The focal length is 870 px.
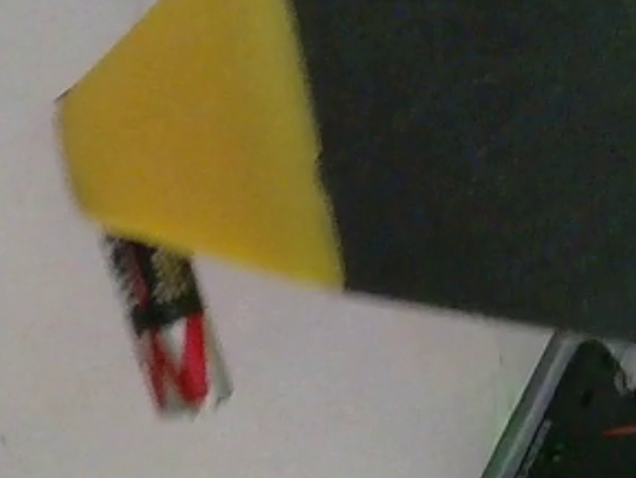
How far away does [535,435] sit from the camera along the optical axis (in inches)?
19.02

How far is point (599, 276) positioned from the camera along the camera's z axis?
0.075 meters

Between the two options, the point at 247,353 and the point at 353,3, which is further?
the point at 247,353

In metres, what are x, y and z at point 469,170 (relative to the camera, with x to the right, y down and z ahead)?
(0.013, -0.006, 0.076)

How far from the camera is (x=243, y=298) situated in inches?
15.15

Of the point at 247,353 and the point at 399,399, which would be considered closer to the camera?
the point at 247,353

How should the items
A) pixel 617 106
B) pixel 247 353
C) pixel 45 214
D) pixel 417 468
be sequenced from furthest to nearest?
1. pixel 417 468
2. pixel 247 353
3. pixel 45 214
4. pixel 617 106

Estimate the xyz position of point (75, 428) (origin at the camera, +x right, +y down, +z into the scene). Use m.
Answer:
(-0.091, 0.071, 0.318)

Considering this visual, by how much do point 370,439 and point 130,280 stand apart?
12.88 inches

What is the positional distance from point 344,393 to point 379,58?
34.4 cm

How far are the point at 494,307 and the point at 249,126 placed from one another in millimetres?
27

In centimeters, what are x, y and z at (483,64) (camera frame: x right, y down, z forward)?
(1.4, -1.5, 7.5)

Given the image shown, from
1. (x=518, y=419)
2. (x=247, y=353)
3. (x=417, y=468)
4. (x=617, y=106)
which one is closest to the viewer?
(x=617, y=106)

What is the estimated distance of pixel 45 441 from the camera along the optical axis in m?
0.309

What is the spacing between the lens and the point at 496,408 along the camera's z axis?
1.561 ft

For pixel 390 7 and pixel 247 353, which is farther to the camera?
pixel 247 353

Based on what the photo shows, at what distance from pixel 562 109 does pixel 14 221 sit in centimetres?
28.4

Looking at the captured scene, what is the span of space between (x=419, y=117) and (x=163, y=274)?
3.8 cm

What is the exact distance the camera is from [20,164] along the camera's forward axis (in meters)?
0.332

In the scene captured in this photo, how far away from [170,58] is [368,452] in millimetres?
347

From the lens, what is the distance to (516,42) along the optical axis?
2.92 inches

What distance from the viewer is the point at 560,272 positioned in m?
0.076

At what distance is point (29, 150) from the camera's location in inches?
13.21
